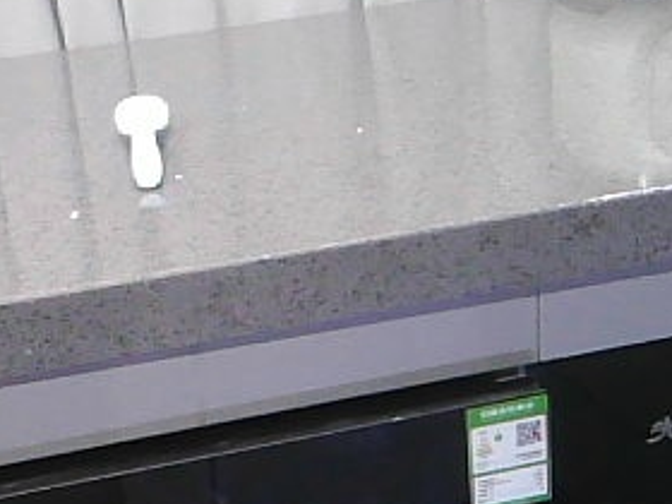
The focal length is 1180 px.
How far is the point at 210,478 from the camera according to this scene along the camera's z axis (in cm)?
59.1

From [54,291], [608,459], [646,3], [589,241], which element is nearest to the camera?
[54,291]

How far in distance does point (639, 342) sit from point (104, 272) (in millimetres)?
286

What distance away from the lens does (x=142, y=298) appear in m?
0.556

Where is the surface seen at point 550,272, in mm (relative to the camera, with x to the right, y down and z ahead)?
(108, 11, 604)

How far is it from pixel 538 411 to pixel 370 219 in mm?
139

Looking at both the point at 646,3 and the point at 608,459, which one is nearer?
the point at 608,459

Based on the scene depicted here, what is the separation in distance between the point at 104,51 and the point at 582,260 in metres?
0.627

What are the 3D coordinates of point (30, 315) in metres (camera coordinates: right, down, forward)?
(-0.143, 0.030, 0.546)

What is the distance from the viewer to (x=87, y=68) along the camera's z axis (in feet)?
3.372

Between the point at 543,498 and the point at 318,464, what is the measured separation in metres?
0.133

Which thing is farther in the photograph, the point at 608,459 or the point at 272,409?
the point at 608,459

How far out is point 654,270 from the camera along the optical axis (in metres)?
0.618

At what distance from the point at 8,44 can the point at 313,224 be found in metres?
0.625

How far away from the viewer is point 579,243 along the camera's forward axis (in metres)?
0.599

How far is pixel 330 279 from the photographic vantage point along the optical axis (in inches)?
22.66

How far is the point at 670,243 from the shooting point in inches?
24.09

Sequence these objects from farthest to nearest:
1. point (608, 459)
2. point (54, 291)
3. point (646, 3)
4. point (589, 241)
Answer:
point (646, 3)
point (608, 459)
point (589, 241)
point (54, 291)

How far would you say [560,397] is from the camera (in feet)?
2.087

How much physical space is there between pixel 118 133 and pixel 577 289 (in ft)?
1.148

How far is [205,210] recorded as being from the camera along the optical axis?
0.637 meters

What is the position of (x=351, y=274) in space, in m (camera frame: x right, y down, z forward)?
(0.008, 0.011, 0.577)

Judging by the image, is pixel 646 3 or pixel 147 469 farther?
pixel 646 3
